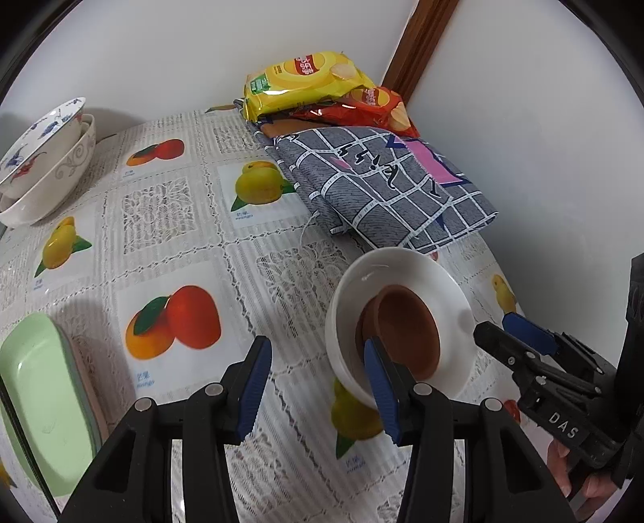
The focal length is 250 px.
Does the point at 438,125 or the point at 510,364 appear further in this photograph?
the point at 438,125

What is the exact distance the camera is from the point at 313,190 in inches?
9.04

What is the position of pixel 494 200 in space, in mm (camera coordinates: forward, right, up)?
(377, 346, 156)

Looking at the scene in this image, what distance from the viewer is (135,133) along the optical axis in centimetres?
25.5

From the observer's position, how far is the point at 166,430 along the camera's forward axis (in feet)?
0.197

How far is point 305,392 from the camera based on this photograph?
0.171 m

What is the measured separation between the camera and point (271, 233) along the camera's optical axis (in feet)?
0.747

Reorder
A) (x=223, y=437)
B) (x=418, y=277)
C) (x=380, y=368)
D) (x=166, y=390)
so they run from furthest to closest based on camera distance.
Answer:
(x=418, y=277)
(x=166, y=390)
(x=380, y=368)
(x=223, y=437)

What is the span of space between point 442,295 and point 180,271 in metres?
0.220

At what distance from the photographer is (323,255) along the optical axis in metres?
0.228

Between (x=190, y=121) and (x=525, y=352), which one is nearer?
(x=525, y=352)

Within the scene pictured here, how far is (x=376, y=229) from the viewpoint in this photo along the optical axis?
0.643ft

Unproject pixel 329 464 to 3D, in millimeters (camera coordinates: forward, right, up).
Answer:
(147, 8, -137)

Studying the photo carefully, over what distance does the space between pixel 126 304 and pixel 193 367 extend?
8.1cm

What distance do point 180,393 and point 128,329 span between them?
67mm

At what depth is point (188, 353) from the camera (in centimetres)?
16.1

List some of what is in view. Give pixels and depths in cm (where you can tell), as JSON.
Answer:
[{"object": "red chip bag", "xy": [374, 108], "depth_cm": 30.5}, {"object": "table", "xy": [193, 225], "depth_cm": 20.8}, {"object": "green dish", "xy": [38, 402]}, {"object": "yellow chip bag", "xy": [306, 80], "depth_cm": 25.5}, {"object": "brown saucer", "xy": [406, 330], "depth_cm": 17.2}]

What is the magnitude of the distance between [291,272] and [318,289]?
27 mm
